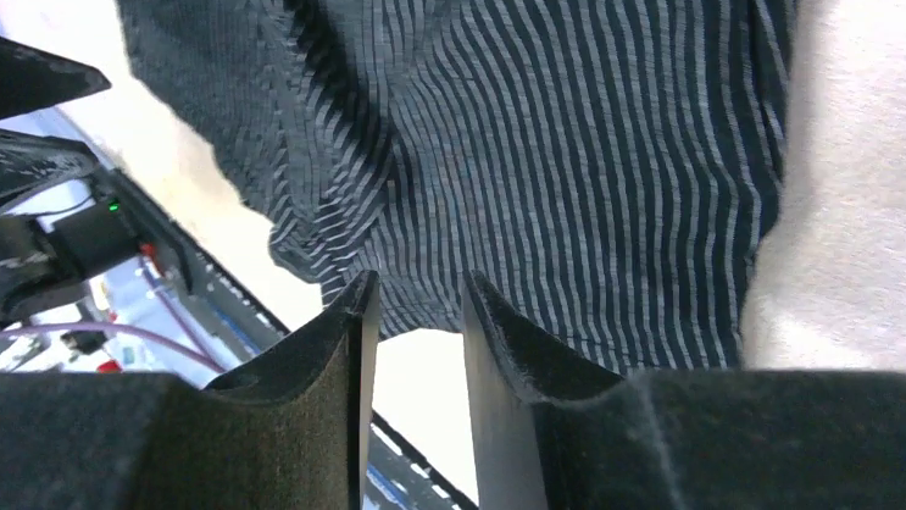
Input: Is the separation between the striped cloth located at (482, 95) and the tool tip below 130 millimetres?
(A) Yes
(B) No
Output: (A)
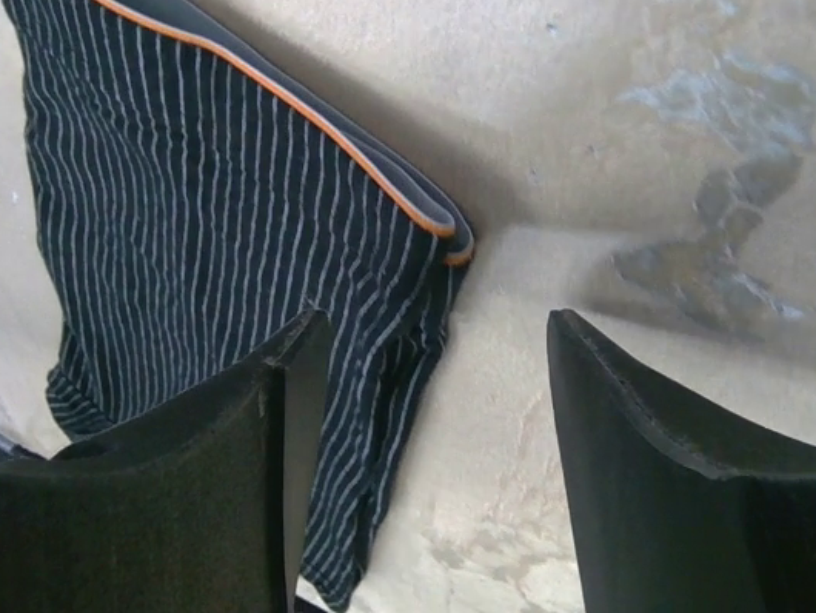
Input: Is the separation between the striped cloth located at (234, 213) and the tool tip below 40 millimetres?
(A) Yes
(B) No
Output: (B)
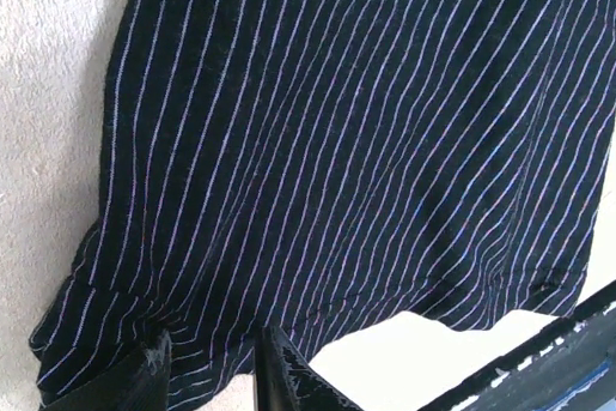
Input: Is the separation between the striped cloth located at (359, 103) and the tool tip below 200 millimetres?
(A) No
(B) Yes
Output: (B)
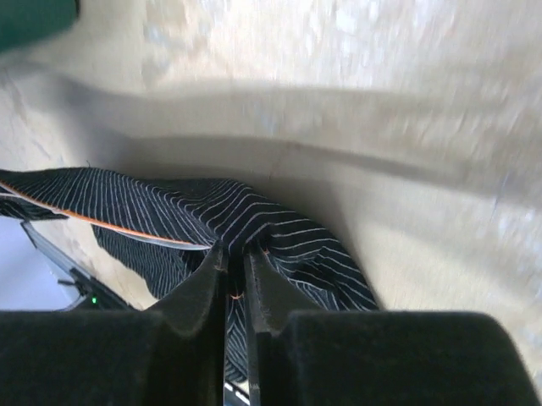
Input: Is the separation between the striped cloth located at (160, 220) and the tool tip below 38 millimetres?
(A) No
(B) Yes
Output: (A)
